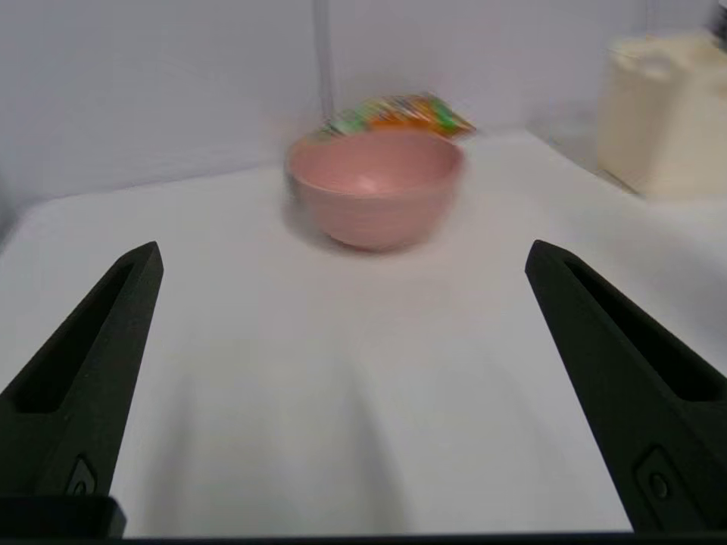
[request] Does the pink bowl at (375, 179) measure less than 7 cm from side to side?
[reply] no
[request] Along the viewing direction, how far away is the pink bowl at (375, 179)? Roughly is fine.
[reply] Looks like 49 cm.
